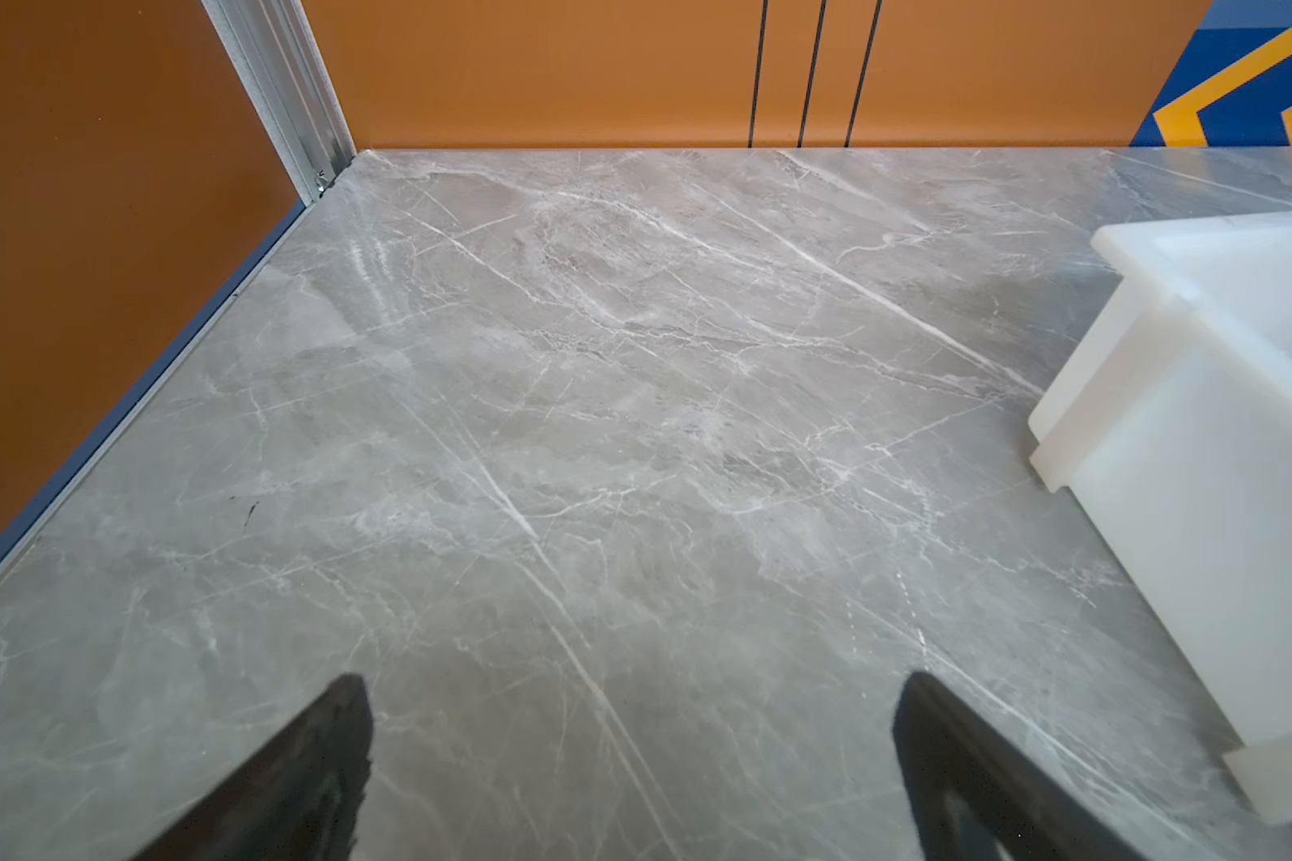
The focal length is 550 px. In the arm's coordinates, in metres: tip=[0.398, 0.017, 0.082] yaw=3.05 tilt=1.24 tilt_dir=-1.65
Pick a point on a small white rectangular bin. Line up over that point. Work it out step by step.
Small white rectangular bin: pixel (1230, 422)
Spot straight below the gripper: (642, 799)
Gap right in the image ≈ 0.151 m
Gap up in the image ≈ 0.061 m
Image right, in the arm's axes = (cos(yaw), sin(yaw)) = (cos(3.05), sin(3.05)) = (-0.996, 0.091)
Image up, in the arm's axes = (-sin(yaw), cos(yaw)) = (-0.091, -0.996)
Move = gap right * image right + gap up * image up = 0.151 * (-0.996, 0.091) + 0.061 * (-0.091, -0.996) = (-0.156, -0.047) m
Target = tip + move = (0.398, 0.017) + (-0.156, -0.047) = (0.242, -0.030) m
Length of the move = sqrt((-0.156)^2 + (-0.047)^2) = 0.163 m
Lined up already (within 0.02 m)? 0.163 >= 0.02, so no
